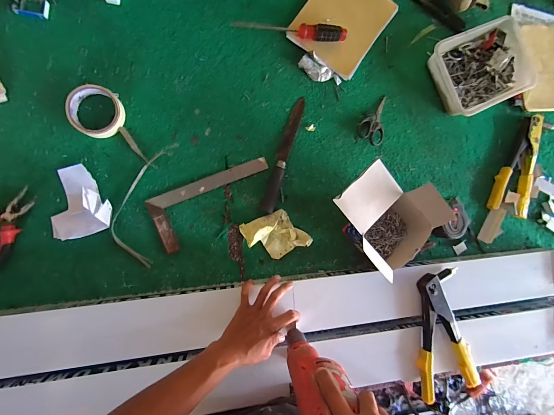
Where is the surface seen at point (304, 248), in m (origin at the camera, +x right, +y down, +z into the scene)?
(0.058, 0.087, 0.577)

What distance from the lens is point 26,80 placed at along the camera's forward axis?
491 mm

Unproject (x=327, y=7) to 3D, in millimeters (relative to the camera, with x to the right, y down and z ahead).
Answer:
(107, -425, 580)

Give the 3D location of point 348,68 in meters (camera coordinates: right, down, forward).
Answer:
(0.153, -0.298, 0.585)

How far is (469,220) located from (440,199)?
0.194 m

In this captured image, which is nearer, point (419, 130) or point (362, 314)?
point (362, 314)

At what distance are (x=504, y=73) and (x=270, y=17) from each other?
0.544 meters

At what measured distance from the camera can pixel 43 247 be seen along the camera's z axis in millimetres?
489

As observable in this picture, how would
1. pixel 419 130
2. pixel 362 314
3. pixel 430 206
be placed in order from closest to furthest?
pixel 430 206
pixel 362 314
pixel 419 130

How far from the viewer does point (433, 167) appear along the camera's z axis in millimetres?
628

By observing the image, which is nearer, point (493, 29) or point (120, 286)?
point (120, 286)

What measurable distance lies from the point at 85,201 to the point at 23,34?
0.334 meters

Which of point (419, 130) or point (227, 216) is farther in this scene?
point (419, 130)

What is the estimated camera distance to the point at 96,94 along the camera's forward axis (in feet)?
1.680

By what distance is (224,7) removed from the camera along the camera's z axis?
1.826 ft

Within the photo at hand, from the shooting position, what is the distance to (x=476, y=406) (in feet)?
4.504

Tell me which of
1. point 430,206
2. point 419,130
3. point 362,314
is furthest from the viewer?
point 419,130

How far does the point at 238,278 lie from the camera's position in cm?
55.1

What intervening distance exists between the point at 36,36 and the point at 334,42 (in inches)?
22.39

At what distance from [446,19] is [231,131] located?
22.30 inches

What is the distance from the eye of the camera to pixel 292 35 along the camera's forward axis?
1.886 feet

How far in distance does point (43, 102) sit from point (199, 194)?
12.65 inches

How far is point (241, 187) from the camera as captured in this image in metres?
0.554
